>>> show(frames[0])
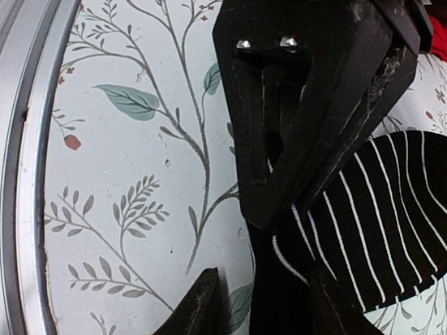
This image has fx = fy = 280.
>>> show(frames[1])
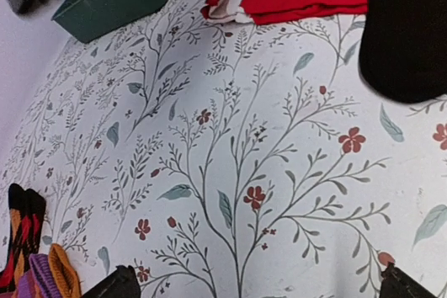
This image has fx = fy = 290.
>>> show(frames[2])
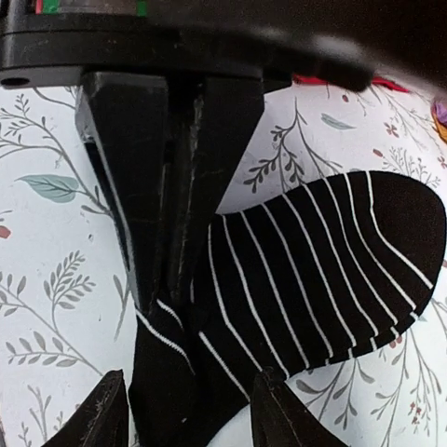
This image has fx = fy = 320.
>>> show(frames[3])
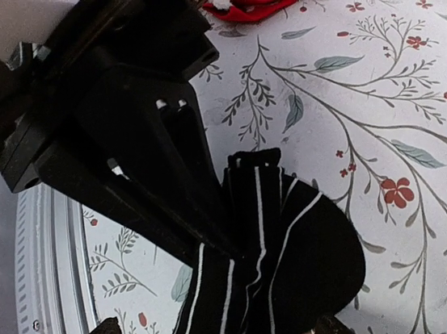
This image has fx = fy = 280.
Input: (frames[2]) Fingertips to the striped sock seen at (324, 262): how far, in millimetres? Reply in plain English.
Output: That's about 84 mm.
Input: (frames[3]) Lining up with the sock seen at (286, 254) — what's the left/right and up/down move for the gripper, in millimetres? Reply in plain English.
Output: Shift it 30 mm right and 14 mm up.
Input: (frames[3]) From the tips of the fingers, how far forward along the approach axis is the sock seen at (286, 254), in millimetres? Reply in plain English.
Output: Something like 29 mm.
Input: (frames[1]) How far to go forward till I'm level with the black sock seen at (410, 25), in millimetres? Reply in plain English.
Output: About 150 mm.
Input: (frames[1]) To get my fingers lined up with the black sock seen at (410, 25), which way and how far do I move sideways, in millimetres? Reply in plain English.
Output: Probably 120 mm right.
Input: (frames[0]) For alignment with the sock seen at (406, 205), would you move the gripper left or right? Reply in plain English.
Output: Looks like right.
